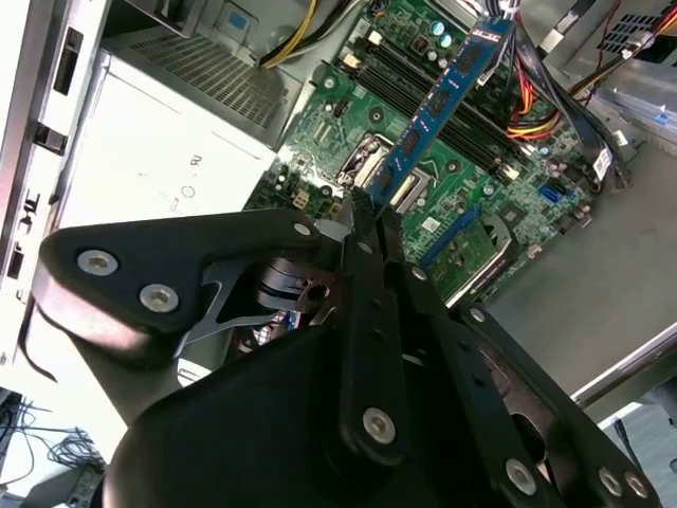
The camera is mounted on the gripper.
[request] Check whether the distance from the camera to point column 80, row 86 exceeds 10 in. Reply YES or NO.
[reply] NO
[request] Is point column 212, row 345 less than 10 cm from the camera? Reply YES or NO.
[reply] NO
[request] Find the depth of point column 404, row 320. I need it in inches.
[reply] 4
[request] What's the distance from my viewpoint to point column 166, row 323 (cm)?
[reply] 7
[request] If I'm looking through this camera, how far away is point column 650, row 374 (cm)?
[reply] 24
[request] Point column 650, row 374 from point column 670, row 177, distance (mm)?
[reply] 152
